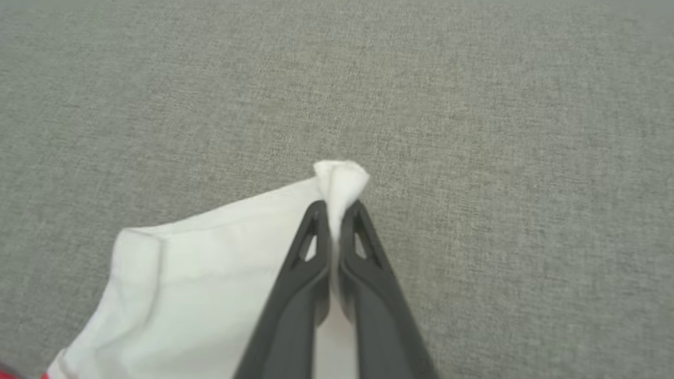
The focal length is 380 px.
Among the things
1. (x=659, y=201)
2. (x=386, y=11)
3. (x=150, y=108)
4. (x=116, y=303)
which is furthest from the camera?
(x=386, y=11)

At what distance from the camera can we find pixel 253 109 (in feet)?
0.626

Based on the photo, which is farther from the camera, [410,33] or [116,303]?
[410,33]

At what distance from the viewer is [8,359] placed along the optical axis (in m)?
0.144

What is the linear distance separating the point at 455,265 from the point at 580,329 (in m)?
0.049

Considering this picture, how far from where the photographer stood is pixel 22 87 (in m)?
0.204

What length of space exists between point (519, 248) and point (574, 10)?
0.485ft

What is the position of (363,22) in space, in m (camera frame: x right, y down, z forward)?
(0.015, -0.095, 0.215)

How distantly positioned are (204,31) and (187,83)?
0.040 meters

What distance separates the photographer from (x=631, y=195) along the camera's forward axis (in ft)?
0.540

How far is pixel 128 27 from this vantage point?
0.223 m

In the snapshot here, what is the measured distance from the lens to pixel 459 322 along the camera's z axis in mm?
146

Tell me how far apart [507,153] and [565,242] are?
4.4 centimetres

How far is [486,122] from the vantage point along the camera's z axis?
18.3cm

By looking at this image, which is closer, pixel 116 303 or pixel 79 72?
pixel 116 303

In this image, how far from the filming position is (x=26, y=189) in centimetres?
17.4

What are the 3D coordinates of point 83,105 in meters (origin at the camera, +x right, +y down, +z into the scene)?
(-0.136, -0.045, 0.196)

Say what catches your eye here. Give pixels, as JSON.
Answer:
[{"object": "white sleeve", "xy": [340, 185]}]
